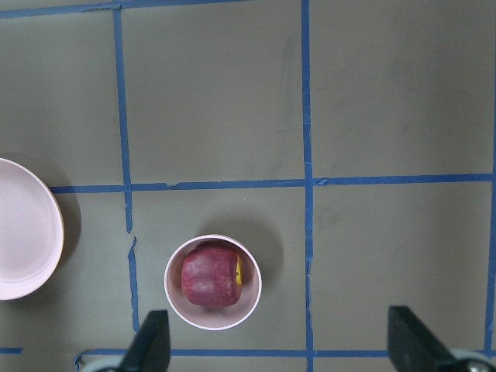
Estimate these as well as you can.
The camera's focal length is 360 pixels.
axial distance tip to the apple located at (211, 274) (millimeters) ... 265
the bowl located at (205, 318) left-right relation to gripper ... left
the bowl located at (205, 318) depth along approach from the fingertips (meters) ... 0.280
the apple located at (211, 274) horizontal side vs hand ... left
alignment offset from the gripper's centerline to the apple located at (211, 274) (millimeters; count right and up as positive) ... [-61, -75]
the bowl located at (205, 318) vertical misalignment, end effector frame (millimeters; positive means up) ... -137
